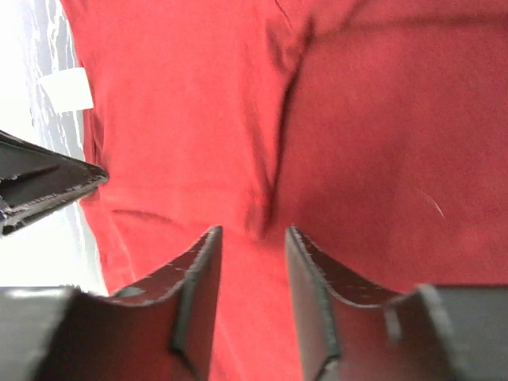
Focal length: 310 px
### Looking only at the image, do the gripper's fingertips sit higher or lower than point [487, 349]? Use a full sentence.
In the image, the gripper's fingertips appear higher than point [487, 349].

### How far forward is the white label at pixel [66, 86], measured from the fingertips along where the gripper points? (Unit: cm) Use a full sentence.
Along the gripper's pointing direction, the white label at pixel [66, 86] lies ahead of the fingertips by 15.4 centimetres.

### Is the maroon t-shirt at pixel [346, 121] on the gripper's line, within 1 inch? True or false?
false

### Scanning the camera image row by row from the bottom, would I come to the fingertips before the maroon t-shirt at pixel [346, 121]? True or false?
True.

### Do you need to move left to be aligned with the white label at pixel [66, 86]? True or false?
true

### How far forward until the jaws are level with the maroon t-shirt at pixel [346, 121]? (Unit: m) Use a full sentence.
The forward offset of the maroon t-shirt at pixel [346, 121] from the gripper's fingertips along the approach axis is 0.018 metres.

